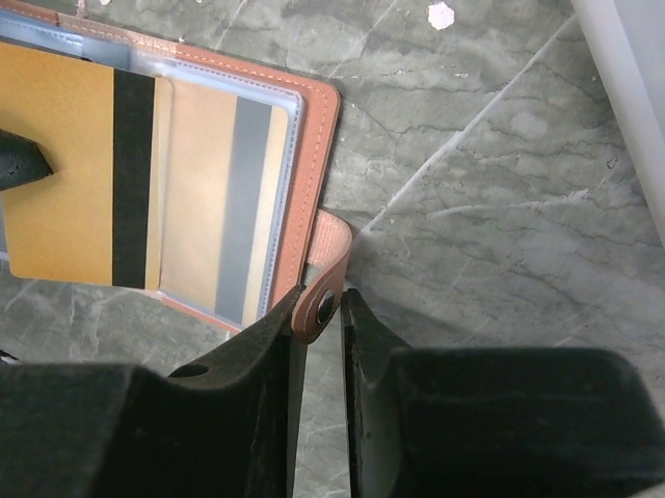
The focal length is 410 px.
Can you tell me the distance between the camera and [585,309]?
132mm

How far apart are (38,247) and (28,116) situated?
50mm

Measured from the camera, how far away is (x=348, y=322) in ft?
0.35

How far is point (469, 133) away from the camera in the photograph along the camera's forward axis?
122 millimetres

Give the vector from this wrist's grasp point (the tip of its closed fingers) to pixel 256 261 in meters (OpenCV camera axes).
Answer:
(-0.028, -0.011, 0.001)

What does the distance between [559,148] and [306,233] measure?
8.3cm

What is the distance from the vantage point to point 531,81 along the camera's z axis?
4.45 inches

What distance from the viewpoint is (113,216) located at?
0.504 ft

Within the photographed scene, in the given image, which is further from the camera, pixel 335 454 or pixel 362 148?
pixel 335 454

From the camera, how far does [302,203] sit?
13.9cm

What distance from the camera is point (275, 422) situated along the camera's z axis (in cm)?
8.0

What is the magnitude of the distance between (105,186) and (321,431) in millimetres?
136

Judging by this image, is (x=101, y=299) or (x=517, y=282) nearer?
(x=517, y=282)

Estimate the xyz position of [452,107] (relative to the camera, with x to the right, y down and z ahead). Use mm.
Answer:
(33, -41, 121)

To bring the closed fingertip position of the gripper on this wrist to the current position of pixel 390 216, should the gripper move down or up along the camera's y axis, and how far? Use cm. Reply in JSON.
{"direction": "up", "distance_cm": 2.7}

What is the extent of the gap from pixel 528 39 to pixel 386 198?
2.36 inches

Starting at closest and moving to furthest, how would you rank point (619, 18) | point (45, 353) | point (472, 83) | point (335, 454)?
point (619, 18) → point (472, 83) → point (335, 454) → point (45, 353)

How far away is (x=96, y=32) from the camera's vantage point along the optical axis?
0.14 m

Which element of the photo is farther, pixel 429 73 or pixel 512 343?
pixel 512 343

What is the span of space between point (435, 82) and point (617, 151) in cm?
5.5

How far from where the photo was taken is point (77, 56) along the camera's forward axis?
137 millimetres

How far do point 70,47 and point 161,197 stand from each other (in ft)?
0.19

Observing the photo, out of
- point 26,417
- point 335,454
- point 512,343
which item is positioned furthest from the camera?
point 335,454

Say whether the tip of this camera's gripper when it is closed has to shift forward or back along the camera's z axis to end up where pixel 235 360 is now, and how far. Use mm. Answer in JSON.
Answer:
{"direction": "back", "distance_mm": 68}

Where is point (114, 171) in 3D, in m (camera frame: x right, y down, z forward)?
(-0.081, -0.027, 0.146)

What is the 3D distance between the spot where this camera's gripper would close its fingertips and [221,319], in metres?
0.05

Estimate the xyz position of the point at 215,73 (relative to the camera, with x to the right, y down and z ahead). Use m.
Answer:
(-0.041, -0.057, 0.133)
